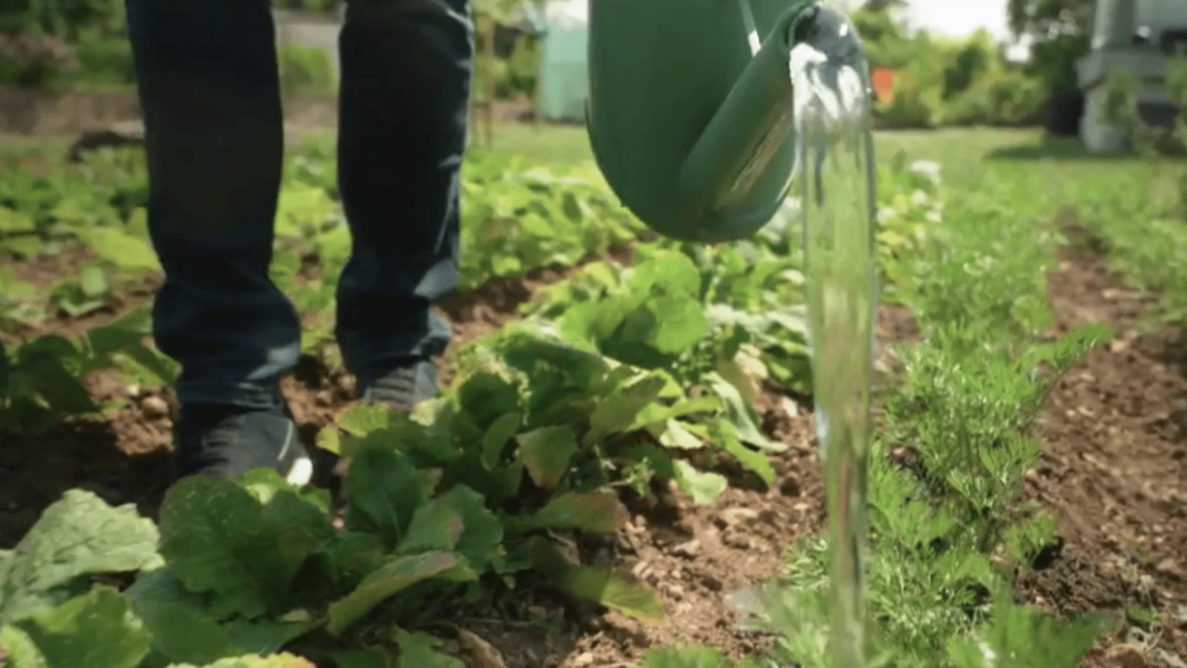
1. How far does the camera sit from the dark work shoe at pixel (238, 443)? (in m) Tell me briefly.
Estimated at 1.95 m.
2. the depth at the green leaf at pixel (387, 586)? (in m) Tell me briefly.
1.58 m.
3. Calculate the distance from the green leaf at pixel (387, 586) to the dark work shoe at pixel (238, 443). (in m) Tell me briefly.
The distance is about 0.43 m.
